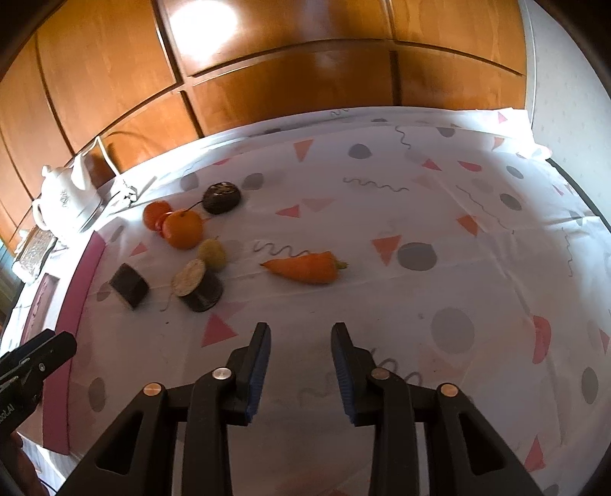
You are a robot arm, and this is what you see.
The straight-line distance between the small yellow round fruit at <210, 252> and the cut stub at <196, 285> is 3.7 cm.
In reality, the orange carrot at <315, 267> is 1.8 cm wide.
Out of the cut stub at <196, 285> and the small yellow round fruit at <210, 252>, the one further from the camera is the small yellow round fruit.
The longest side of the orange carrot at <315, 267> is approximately 5.1 cm.
